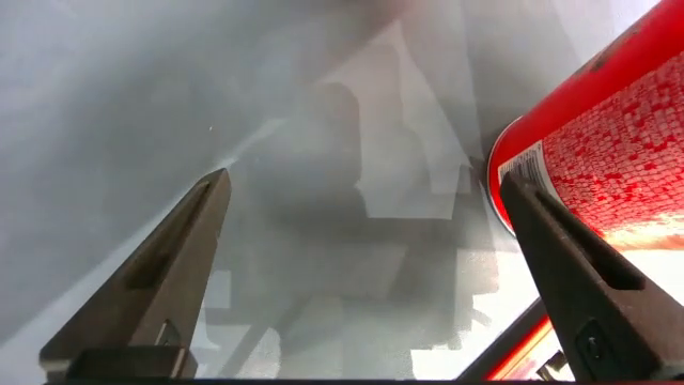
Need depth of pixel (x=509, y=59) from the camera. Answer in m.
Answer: 0.171 meters
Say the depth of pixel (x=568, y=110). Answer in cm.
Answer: 11.1 centimeters
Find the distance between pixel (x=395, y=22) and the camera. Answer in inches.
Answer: 7.1 inches
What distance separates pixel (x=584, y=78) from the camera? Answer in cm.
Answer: 10.7 centimeters
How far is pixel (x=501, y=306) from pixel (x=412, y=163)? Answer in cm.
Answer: 7.3 centimeters
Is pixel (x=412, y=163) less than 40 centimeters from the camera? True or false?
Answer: True
